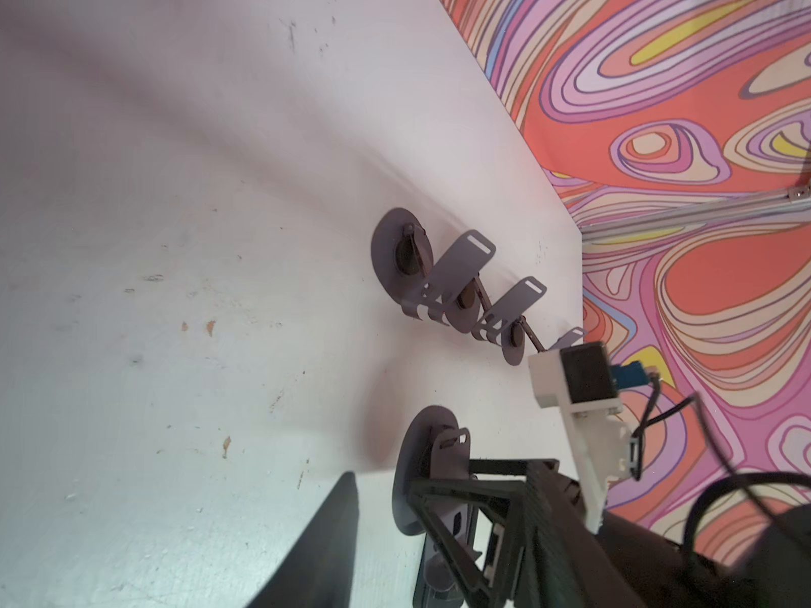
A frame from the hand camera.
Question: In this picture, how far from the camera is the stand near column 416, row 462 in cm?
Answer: 23.5 centimeters

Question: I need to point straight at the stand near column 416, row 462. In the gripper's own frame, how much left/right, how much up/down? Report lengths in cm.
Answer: left: 1.0 centimeters and down: 11.3 centimeters

